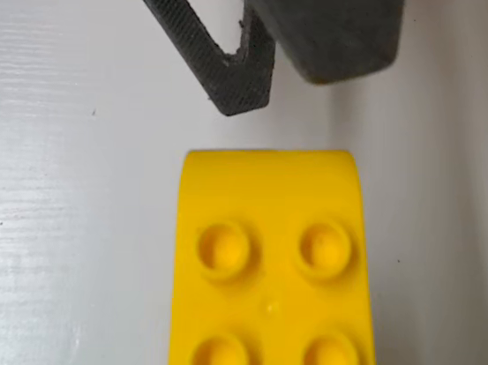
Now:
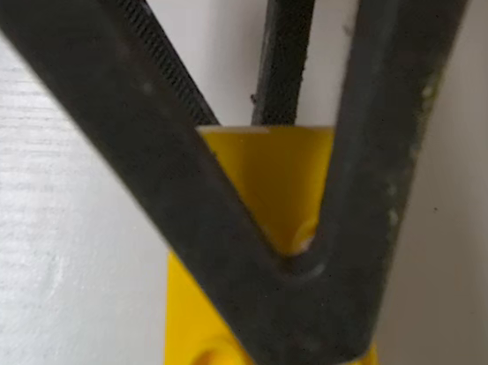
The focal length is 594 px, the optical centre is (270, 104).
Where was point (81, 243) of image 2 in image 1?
[95, 314]
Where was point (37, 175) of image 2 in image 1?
[54, 257]
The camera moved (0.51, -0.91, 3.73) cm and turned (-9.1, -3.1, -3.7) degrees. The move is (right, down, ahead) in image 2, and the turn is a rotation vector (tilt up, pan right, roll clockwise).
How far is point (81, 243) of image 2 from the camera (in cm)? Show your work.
Match in image 1: (95, 314)
Lens distortion: small, but non-square pixels can throw off triangulation
Depth by eye ≈ 18.3 cm
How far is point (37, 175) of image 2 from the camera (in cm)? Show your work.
Match in image 1: (54, 257)
Lens distortion: small, but non-square pixels can throw off triangulation
Depth by eye ≈ 18.9 cm
